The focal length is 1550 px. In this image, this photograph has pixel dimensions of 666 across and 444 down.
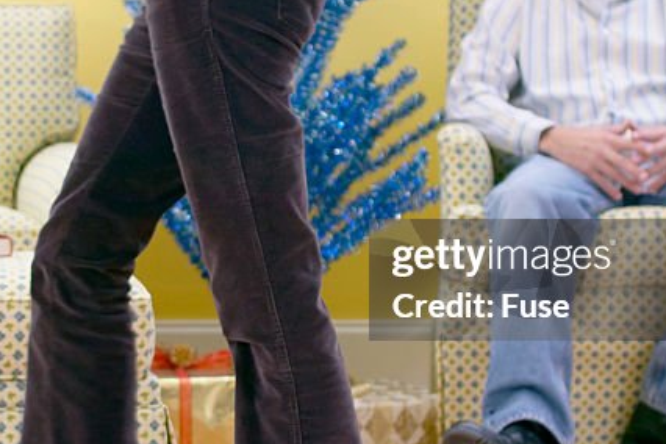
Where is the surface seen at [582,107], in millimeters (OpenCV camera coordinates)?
(480, -223, 3032)

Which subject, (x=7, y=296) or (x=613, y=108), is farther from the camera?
(x=613, y=108)

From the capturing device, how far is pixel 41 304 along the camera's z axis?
173 centimetres

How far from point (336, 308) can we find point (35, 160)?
956 millimetres

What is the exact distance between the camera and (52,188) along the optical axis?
278 centimetres

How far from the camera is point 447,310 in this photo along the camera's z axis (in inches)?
113

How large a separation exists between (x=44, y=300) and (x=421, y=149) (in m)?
1.72

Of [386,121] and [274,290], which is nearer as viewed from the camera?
[274,290]

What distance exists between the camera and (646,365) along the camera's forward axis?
292 cm

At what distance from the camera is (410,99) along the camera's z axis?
3.26 m

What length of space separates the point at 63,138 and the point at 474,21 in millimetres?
899

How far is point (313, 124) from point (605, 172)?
0.55 meters

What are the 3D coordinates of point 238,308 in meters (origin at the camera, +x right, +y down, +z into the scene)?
(-0.09, 0.09, 1.56)

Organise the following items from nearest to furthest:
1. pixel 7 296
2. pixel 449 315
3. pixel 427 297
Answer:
pixel 7 296 < pixel 449 315 < pixel 427 297

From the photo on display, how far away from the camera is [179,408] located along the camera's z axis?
2.85m

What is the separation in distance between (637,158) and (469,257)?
362mm

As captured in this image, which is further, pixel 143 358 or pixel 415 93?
pixel 415 93

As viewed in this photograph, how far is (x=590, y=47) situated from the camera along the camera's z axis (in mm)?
3072

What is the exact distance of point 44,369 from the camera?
5.72 ft

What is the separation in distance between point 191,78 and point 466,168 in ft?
4.55

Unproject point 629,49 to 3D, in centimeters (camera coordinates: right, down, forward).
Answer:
(58, -34, 308)

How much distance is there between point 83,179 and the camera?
167 cm

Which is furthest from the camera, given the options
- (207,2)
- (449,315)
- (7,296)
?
(449,315)
